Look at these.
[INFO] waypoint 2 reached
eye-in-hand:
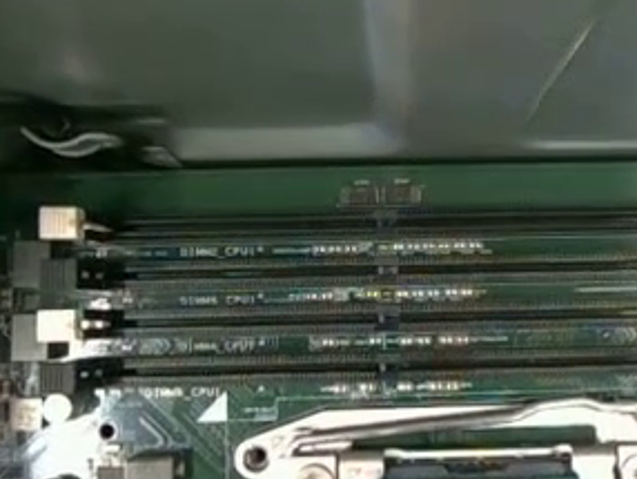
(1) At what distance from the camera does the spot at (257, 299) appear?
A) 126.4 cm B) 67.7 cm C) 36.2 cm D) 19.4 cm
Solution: D)
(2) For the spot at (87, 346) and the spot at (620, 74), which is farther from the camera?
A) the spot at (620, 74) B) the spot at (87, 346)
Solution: B)
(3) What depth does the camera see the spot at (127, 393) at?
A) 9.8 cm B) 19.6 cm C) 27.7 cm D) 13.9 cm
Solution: B)
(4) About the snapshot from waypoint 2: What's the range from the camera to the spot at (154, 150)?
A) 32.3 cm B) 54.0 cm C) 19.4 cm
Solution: C)
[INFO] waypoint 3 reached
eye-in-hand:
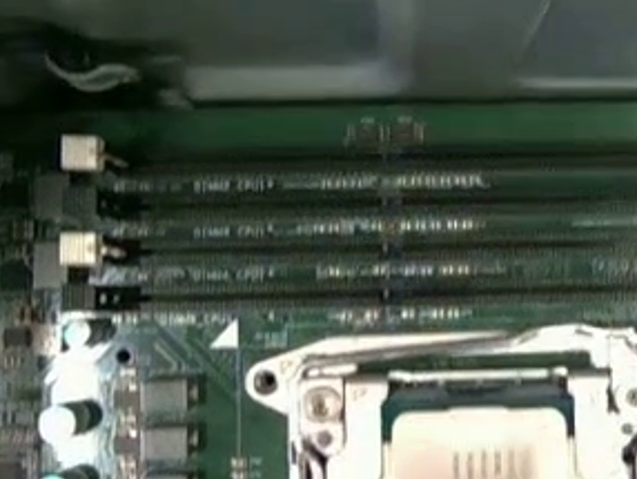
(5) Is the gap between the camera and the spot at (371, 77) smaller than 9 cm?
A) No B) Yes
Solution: A)
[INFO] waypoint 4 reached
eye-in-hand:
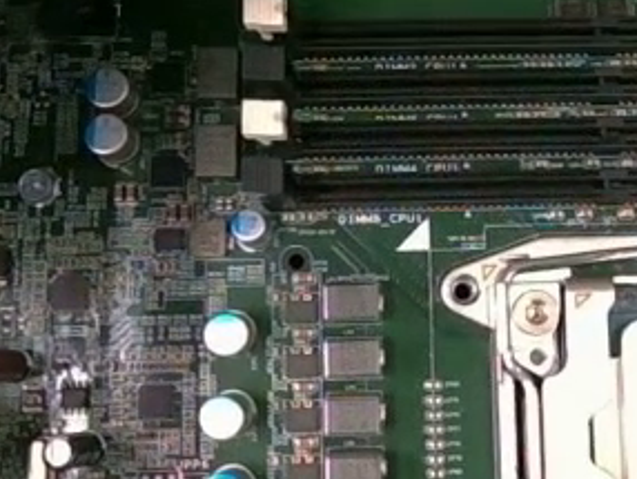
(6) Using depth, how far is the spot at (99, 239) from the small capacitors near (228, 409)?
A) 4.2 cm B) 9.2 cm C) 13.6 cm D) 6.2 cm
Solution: A)
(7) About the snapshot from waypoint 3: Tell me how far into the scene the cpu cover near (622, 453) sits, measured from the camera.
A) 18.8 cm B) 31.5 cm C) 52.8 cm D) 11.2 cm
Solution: A)
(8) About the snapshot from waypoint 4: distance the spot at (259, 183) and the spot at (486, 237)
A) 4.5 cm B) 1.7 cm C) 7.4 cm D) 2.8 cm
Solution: A)
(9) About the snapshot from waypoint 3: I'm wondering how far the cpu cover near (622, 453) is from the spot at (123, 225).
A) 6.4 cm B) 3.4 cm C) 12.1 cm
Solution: C)
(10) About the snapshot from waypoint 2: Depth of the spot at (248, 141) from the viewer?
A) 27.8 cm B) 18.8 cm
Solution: B)
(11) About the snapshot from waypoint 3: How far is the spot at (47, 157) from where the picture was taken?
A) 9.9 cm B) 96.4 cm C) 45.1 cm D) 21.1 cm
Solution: D)
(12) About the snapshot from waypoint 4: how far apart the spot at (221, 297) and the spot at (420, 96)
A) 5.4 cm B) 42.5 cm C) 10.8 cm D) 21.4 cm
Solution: A)
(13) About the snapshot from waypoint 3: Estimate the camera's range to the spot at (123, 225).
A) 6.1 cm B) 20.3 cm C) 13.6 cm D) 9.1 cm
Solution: B)
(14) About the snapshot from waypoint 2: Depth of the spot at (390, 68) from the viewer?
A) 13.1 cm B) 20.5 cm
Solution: A)
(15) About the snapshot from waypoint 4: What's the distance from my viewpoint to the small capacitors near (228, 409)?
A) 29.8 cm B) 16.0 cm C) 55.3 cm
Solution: B)
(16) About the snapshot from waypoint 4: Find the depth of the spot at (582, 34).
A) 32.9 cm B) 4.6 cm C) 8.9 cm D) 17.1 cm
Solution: D)
